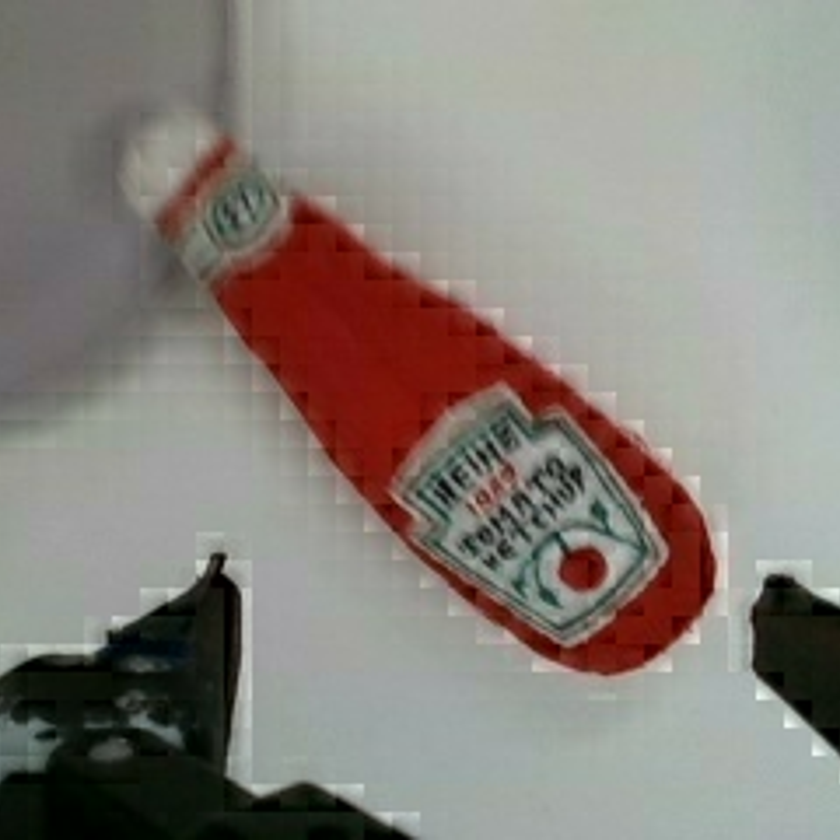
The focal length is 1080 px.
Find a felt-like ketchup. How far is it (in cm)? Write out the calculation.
Pixel: (526, 498)
Edge pixels: (343, 471), (468, 312)
Size in the image = sqrt((468 - 343)^2 + (471 - 312)^2) = 202 px
Actual size ≈ 5.9 cm
Depth = focal length * actual size / size in the image = 1080 * 5.9 / 202 = 31.5 cm
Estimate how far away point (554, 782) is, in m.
0.339
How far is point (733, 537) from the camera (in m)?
0.346
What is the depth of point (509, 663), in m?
0.342
